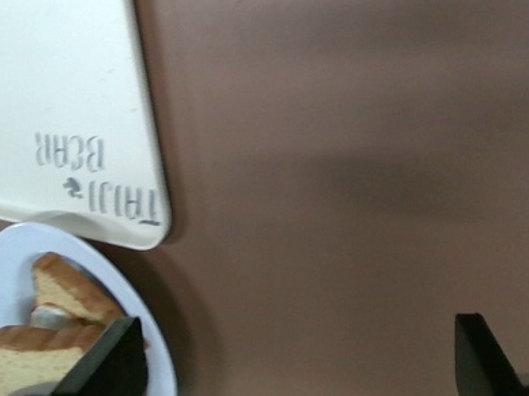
What's the planar correction from the current tool axis to the slice at (x=10, y=359) in centimetres?
left: 23.6cm, down: 14.2cm
Tell me the gap between the fingertips and the pale round plate at (x=15, y=248). I need it in centimetres.
~38.8cm
tcp to the slice at (x=10, y=359) along the approach axis, how far
I need it in centimetres.
~22.3cm
